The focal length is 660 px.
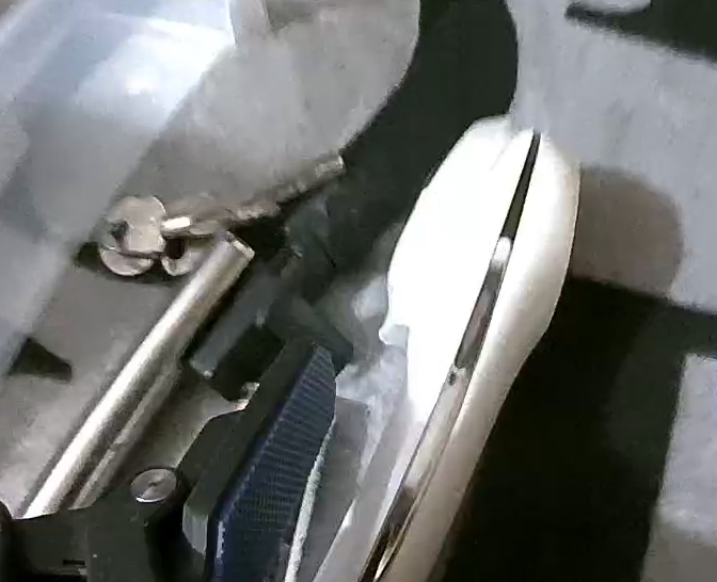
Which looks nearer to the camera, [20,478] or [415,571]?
[415,571]

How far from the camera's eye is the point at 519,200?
0.13 m

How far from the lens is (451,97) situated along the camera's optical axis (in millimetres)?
201

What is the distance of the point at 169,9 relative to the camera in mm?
191

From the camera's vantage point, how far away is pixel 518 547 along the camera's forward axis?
0.13m

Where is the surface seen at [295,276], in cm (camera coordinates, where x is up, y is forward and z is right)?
(0.3, 16.7, -1.6)

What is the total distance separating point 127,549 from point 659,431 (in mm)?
117

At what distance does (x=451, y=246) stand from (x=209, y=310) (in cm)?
6.6

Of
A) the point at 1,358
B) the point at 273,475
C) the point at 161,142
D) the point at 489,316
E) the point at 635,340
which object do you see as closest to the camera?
the point at 273,475

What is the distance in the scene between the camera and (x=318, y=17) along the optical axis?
0.757 ft

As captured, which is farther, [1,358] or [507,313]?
[1,358]

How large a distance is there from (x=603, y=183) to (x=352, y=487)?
10.8 centimetres

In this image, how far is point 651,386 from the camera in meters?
0.14

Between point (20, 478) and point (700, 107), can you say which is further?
point (700, 107)

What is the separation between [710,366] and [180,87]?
188 millimetres

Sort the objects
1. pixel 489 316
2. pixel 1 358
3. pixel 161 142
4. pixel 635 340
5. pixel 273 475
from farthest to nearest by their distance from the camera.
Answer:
pixel 161 142 → pixel 1 358 → pixel 635 340 → pixel 489 316 → pixel 273 475

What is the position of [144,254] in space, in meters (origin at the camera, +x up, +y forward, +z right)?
(0.009, 0.185, -0.063)

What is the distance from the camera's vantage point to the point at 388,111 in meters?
0.20

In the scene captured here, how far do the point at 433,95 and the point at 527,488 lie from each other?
4.92 inches

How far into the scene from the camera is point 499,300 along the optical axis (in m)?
0.13

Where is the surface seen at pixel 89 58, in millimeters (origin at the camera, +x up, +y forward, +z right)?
(63, 175, -83)

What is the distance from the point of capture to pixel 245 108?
21.1cm

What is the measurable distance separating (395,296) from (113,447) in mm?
79
